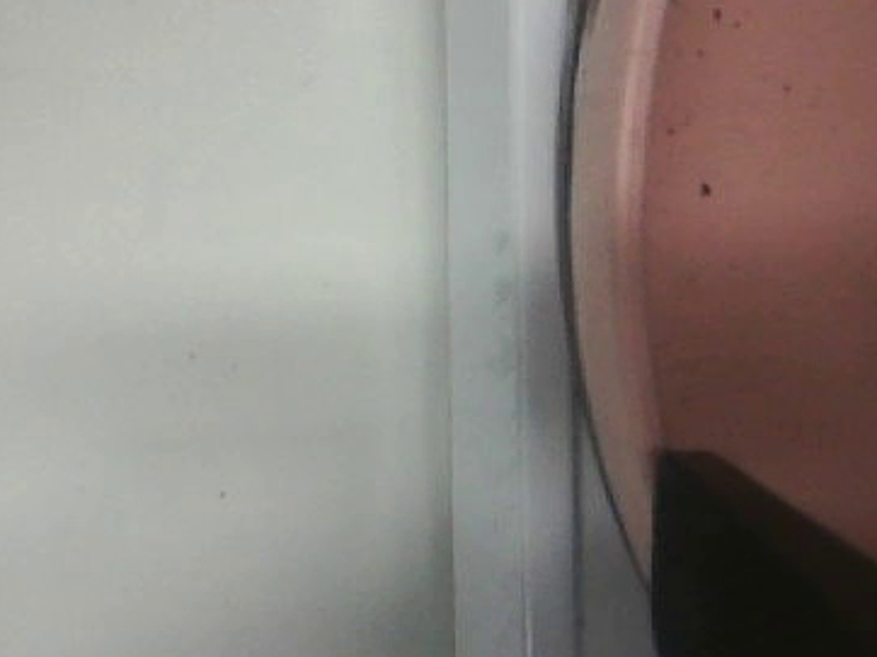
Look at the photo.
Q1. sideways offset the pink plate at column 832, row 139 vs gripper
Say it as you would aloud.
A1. Seven centimetres to the right

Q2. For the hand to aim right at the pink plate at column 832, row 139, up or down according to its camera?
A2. Up

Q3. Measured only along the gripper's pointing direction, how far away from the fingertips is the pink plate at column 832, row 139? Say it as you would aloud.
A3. Five centimetres

